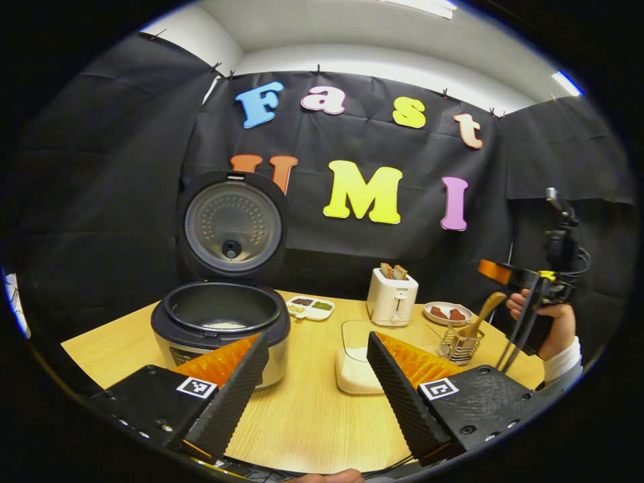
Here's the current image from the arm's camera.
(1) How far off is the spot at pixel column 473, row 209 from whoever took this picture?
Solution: 88.5 centimetres
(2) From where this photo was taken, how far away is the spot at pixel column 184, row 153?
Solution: 82.5 centimetres
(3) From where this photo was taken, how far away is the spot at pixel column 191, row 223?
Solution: 35.9 centimetres
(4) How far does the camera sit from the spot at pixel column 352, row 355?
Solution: 37.7 centimetres
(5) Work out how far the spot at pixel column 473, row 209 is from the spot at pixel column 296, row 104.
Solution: 112.3 centimetres
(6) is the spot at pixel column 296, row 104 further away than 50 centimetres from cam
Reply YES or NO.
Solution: YES
